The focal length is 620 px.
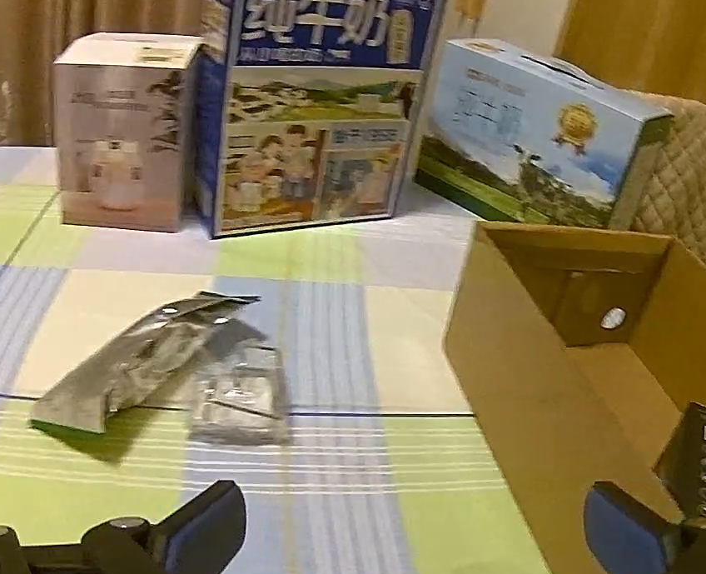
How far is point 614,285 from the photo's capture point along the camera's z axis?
549 mm

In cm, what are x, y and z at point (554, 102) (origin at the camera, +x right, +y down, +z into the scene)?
(22.6, -21.6, 66.7)

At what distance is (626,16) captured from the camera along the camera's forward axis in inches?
29.91

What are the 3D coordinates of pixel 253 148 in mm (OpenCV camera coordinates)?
(-100, -138, 607)

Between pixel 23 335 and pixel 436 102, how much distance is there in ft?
1.84

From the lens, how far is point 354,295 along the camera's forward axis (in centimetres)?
60.5

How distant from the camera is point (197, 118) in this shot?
620 mm

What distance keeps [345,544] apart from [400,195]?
1.707ft

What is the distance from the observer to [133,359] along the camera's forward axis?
409 millimetres

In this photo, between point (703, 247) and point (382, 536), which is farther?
point (703, 247)

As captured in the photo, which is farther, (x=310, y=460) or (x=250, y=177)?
(x=250, y=177)

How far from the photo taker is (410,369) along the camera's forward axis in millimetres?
527

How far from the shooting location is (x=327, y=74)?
0.59 m

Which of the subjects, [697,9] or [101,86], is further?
[697,9]

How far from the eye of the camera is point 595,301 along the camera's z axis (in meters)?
0.56

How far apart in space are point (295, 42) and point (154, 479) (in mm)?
404

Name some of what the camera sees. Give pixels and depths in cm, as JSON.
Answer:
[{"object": "smooth checked tablecloth", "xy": [350, 504], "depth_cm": 40.0}, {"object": "milk carton", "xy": [321, 104], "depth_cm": 61.2}, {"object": "crinkled foil pouch", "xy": [134, 366], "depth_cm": 42.4}]

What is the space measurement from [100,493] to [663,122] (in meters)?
0.69
